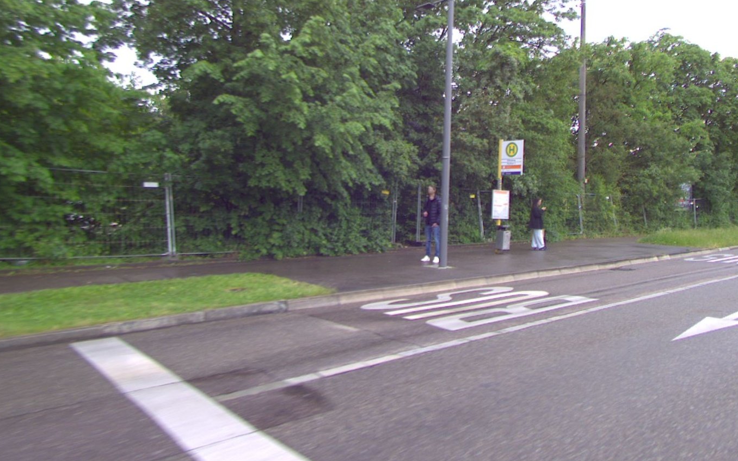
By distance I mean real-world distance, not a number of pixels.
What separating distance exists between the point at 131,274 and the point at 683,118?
3573 centimetres

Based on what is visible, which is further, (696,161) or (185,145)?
(696,161)

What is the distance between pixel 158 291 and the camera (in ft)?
28.6

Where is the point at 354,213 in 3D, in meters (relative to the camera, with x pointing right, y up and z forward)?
(-0.42, 0.49, 15.82)

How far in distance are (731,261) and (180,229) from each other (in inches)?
620

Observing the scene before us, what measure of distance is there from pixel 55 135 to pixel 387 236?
932 cm

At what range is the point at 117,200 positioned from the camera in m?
12.6

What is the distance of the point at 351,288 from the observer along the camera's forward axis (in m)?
9.34

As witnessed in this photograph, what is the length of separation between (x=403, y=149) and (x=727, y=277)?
28.4 feet

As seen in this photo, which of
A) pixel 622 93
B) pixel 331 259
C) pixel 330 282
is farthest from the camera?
pixel 622 93

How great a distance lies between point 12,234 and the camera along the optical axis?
420 inches

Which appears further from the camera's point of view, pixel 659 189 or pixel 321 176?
pixel 659 189

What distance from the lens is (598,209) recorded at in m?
25.9

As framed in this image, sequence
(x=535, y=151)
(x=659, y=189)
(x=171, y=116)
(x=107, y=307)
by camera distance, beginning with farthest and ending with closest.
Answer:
(x=659, y=189)
(x=535, y=151)
(x=171, y=116)
(x=107, y=307)

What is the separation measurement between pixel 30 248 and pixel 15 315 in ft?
15.9

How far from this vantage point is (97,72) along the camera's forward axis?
10584mm

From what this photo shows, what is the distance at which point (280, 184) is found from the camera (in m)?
12.6

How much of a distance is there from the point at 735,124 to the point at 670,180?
35.1ft

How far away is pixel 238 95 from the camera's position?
1220 cm

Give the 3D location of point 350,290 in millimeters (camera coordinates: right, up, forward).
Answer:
(-319, -976, 9125)

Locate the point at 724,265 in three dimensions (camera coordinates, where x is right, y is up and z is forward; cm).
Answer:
(1008, -95, 1535)

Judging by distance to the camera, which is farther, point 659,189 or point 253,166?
point 659,189

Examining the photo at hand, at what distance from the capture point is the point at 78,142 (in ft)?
38.9
